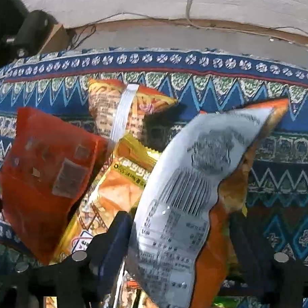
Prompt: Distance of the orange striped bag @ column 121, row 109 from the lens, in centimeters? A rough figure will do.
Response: ~15cm

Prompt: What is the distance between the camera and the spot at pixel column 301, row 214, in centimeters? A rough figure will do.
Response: ~15cm

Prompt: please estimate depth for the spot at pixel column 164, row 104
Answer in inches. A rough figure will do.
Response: ~6in

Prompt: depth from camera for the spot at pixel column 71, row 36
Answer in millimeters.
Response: ~802mm

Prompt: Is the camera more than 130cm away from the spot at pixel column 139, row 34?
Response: No

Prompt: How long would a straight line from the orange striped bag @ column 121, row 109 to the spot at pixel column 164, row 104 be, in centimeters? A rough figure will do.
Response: ~3cm

